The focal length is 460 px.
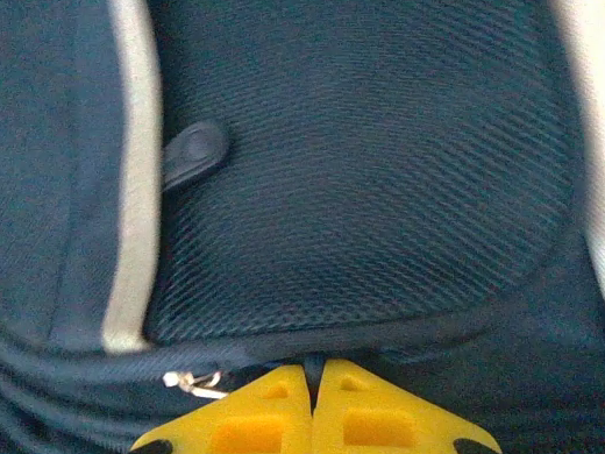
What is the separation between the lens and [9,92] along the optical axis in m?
0.133

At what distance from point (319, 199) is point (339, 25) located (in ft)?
0.140

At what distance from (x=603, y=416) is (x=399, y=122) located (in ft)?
0.230

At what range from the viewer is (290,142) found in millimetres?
101

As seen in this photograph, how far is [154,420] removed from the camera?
104 mm

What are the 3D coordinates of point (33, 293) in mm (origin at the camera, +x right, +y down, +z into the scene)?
(-69, 17, 116)

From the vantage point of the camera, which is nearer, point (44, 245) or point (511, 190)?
point (511, 190)

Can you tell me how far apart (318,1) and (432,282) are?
7.1cm

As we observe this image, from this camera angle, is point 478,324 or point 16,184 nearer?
point 478,324

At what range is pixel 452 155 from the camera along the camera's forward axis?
94 millimetres

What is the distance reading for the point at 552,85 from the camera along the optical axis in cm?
9.4

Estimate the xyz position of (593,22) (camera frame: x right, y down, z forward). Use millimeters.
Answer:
(62, -43, 93)

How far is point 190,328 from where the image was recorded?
96 millimetres

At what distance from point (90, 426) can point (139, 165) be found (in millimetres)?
63

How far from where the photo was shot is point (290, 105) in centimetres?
10.4

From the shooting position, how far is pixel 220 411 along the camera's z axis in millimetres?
73

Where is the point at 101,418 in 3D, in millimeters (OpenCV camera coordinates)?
(-47, 45, 107)

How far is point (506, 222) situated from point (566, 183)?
0.015 meters

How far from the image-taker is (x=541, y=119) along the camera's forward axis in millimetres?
93

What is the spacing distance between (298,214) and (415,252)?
0.085 feet
